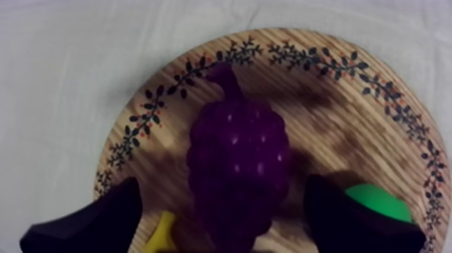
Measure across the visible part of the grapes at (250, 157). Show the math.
True size: about 6.1 cm
Opposite edges: (186, 161), (289, 155)
Size in the image = sqrt((289 - 186)^2 + (161 - 155)^2) = 103 px
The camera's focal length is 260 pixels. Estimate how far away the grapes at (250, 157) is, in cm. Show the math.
Depth = focal length * true size / size in the image = 260 * 6.1 / 103 = 15.4 cm
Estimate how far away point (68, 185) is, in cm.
20.4
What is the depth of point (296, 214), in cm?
18.3
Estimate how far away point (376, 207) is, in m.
0.127
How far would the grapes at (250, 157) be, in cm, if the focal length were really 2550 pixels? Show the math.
Depth = focal length * true size / size in the image = 2550 * 6.1 / 103 = 151.0 cm
